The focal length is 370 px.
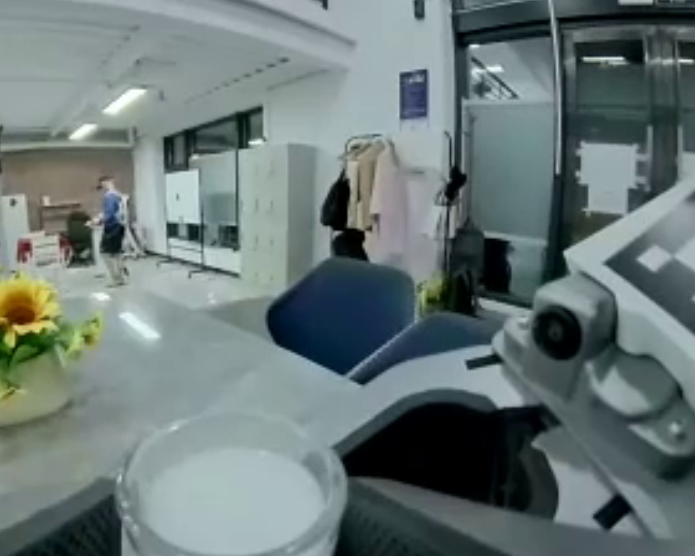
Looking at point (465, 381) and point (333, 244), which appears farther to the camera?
point (333, 244)

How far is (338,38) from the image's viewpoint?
3.66 meters

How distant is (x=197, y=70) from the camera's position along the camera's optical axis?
13.276ft

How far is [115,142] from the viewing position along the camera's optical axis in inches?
194.56

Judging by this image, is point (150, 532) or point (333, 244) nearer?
point (150, 532)

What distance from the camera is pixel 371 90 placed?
12.427ft

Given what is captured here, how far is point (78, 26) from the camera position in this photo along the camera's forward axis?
235.7cm

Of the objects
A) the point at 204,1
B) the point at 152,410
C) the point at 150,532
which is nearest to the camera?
the point at 150,532

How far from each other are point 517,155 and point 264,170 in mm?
2662

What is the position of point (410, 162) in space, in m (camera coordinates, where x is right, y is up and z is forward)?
(0.613, 1.072, 3.573)

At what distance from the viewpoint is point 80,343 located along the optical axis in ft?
1.07

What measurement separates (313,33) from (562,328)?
4.09 metres

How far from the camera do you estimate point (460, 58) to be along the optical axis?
3549 mm

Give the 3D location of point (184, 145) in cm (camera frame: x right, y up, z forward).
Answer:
(-243.0, 214.0, 530.6)

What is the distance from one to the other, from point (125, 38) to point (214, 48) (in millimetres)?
966

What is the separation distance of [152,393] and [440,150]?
3.37 metres

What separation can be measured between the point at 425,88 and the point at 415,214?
1.19 metres

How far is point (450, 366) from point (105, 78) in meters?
5.00

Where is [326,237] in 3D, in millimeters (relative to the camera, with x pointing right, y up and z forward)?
(-239, 486, 4472)

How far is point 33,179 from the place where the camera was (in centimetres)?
426.4

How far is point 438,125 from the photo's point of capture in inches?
136.75

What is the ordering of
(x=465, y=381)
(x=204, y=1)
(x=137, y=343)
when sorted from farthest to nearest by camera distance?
(x=204, y=1) > (x=137, y=343) > (x=465, y=381)

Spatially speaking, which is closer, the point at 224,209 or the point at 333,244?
the point at 333,244
